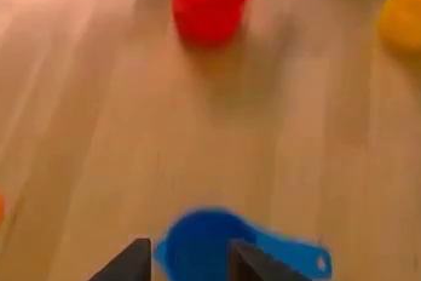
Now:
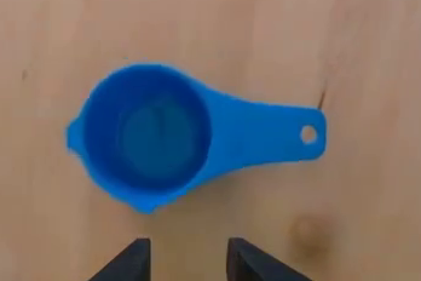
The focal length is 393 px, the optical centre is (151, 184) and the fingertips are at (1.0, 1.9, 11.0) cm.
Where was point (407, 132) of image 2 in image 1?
[380, 270]
